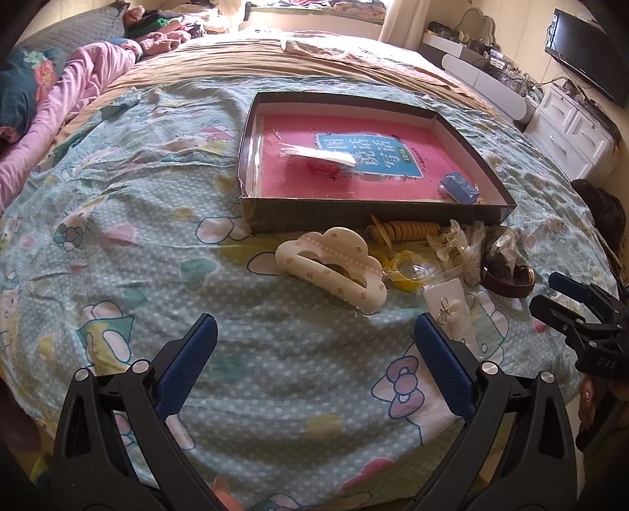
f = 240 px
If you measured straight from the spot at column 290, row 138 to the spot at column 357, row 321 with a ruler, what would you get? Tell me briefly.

Best guess: 230 mm.

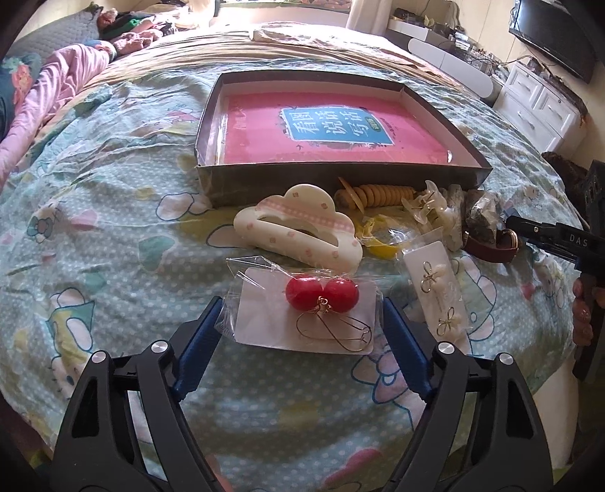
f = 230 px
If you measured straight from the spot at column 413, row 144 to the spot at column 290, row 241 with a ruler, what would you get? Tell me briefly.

Best guess: 229 mm.

